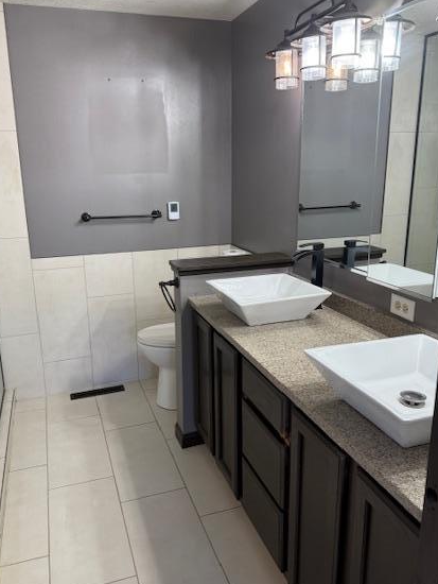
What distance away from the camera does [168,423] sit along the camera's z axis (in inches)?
111

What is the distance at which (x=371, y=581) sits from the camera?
3.73 ft

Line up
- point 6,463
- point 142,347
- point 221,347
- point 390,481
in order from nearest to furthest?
point 390,481 → point 221,347 → point 6,463 → point 142,347

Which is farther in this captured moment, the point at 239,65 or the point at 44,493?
the point at 239,65

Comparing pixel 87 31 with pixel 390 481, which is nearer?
pixel 390 481

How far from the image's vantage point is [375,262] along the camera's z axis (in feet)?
6.53

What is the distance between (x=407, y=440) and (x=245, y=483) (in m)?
0.97

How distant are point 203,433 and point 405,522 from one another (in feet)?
5.01

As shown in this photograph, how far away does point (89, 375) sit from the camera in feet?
10.7

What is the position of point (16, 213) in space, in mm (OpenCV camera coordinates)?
(-1238, -476, 2813)

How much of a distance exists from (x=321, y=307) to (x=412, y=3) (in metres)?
1.26

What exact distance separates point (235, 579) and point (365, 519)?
894 millimetres

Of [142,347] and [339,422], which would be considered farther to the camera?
[142,347]

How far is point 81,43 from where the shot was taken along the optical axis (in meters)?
2.74

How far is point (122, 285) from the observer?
10.4 ft

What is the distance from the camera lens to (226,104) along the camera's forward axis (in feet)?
10.3

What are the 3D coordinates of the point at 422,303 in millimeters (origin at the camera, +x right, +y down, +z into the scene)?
(736, 40, 1713)

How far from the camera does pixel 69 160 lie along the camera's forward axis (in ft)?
9.40

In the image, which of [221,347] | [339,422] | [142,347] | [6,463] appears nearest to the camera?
[339,422]

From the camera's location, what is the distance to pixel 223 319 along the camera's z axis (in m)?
2.07

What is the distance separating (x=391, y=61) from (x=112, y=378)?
2.55 metres

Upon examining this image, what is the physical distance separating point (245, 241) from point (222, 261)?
757 mm

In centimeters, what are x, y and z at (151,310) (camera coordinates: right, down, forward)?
(-48, 13, 328)
